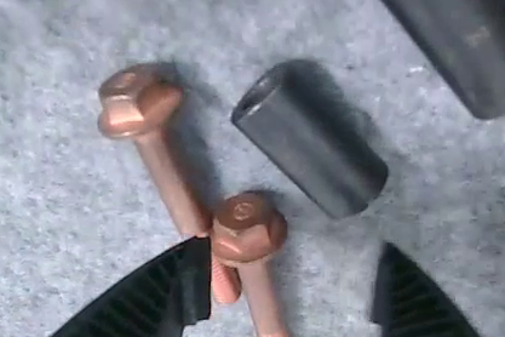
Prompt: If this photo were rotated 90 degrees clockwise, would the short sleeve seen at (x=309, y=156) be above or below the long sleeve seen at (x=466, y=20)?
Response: above

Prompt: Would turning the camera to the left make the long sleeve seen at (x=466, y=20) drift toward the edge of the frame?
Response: yes

